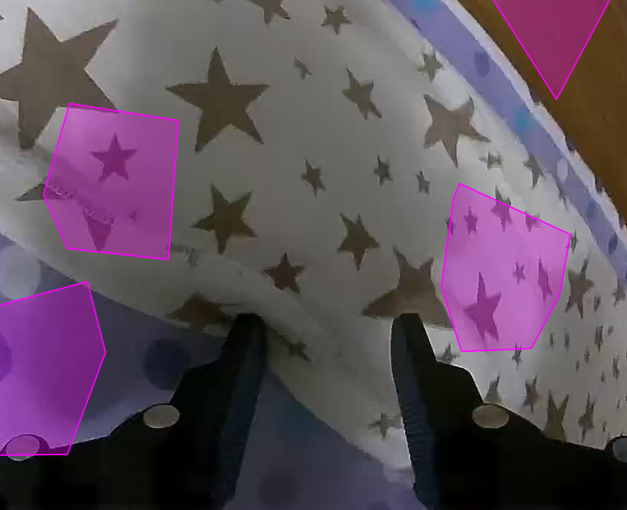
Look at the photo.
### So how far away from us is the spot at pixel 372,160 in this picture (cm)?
15.5 cm

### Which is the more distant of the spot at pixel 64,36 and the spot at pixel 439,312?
the spot at pixel 439,312

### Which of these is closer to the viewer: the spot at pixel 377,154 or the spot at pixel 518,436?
the spot at pixel 518,436

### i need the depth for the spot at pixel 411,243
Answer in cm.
16.1 cm

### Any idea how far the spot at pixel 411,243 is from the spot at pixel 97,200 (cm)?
10.3 cm

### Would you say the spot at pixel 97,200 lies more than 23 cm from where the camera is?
no

